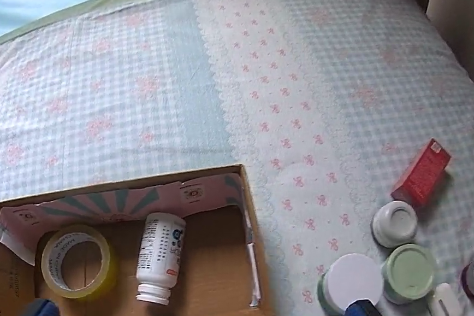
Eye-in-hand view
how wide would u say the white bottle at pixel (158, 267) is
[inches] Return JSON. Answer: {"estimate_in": 1.9}
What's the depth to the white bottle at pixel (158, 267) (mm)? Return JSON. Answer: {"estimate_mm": 373}
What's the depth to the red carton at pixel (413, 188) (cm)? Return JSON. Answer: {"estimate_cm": 36.7}
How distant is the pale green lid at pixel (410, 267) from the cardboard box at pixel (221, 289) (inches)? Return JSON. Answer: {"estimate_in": 9.2}
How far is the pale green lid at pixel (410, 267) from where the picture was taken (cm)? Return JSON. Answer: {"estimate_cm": 33.8}
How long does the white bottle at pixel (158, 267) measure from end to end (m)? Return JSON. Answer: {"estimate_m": 0.105}
